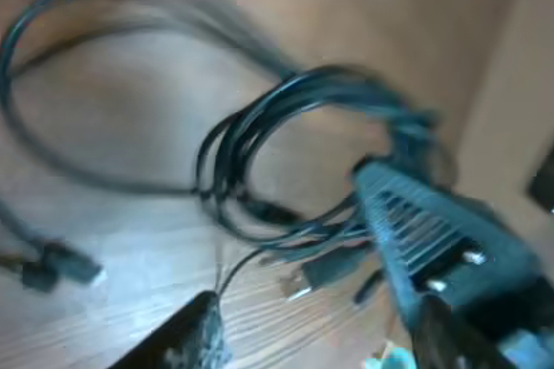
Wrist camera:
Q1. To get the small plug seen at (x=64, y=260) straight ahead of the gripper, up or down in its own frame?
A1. down

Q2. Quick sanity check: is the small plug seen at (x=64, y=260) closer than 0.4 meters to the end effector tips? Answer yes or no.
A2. yes

